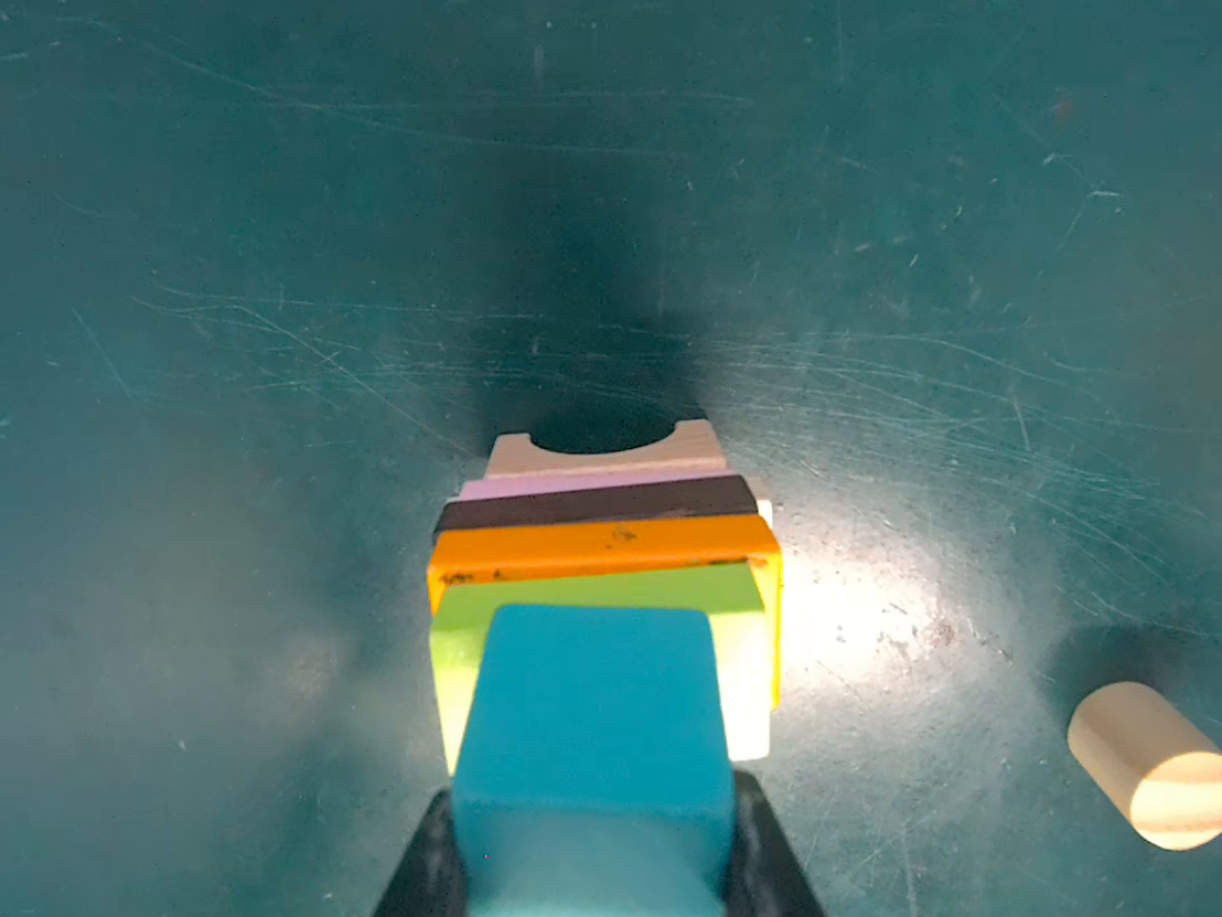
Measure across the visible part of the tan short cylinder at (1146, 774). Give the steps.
Physical size ≈ 3.1 cm
Edges: (1116, 807), (1192, 724)
Size in pixels = √((1192 - 1116)² + (807 - 724)²) = 113 px
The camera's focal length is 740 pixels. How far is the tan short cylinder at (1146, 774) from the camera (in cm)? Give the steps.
Depth = focal length × physical size / size in pixels = 740 × 3.1 / 113 = 20.3 cm
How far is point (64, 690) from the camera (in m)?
0.233
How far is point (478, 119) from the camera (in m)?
0.187
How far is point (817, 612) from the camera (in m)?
0.222
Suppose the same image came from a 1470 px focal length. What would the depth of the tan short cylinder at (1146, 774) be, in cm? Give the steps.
Depth = focal length × physical size / size in pixels = 1470 × 3.1 / 113 = 40.3 cm
